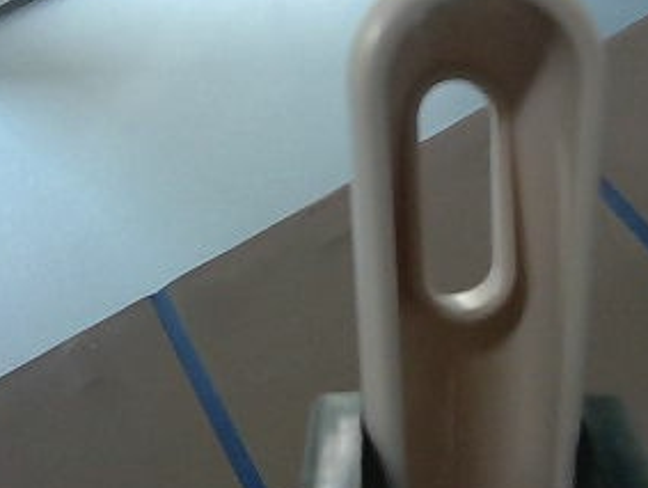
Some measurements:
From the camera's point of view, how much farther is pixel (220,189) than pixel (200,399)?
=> Around 1179 millimeters, I think.
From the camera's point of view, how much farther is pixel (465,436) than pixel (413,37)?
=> Around 25 millimeters, I think.
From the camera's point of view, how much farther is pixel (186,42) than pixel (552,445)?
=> Around 1809 millimeters, I think.
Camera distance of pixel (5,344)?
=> Looks like 1667 millimeters.
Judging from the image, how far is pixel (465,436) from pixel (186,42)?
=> Close to 1864 millimeters.
